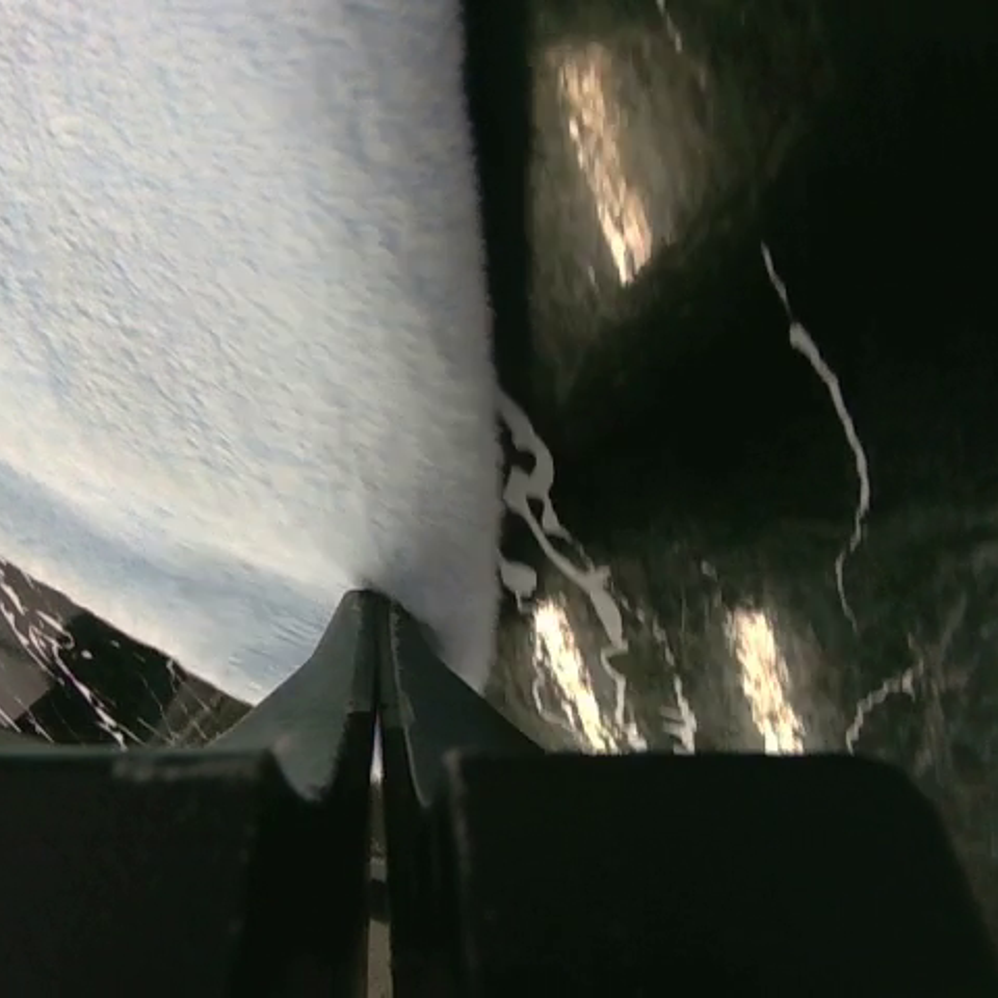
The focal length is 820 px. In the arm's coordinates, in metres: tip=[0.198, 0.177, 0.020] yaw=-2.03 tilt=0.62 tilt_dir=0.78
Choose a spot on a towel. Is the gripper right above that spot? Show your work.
Towel: at (117, 275)
Going straight down, the gripper lands at: (409, 578)
Gap right in the picture ≈ -0.049 m
Gap up in the picture ≈ 0.055 m
Picture right, in the arm's axes = (cos(yaw), sin(yaw)) = (cos(-2.03), sin(-2.03)) = (-0.443, -0.896)
Picture up, in the arm's axes = (-sin(yaw), cos(yaw)) = (0.896, -0.443)
Move = gap right · picture right + gap up · picture up = -0.049 · (-0.443, -0.896) + 0.055 · (0.896, -0.443) = (0.071, 0.020) m
Target = tip + move = (0.198, 0.177) + (0.071, 0.020) = (0.269, 0.197) m
Distance to move = √(0.071² + 0.020²) = 0.074 m
Lined up (within 0.02 m)? 0.074 ≥ 0.02, so no
